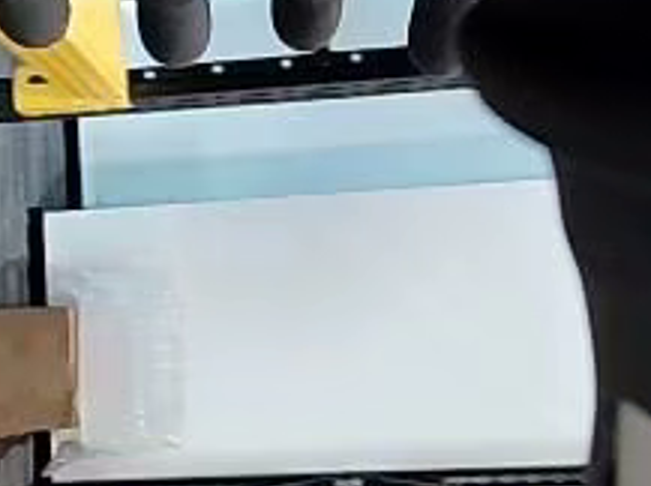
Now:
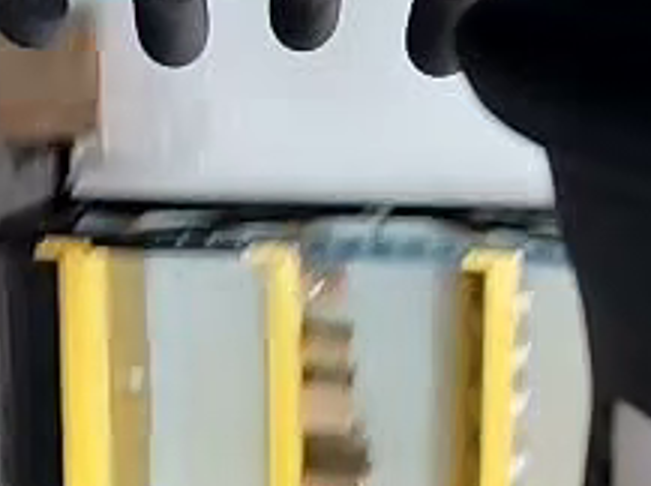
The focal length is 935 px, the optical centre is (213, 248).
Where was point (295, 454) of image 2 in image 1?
out of view
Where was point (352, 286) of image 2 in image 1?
out of view
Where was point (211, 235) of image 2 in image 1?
out of view
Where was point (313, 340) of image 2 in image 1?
out of view
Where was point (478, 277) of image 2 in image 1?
out of view
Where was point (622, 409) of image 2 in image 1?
on the gripper
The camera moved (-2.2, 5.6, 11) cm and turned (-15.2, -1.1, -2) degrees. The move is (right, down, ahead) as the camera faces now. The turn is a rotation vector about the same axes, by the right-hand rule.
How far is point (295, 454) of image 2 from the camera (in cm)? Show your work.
Same point in image 1: out of view, so can't triangulate
Estimated depth ≈ 153.9 cm
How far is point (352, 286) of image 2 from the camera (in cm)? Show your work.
Same point in image 1: out of view, so can't triangulate
Estimated depth ≈ 160.6 cm
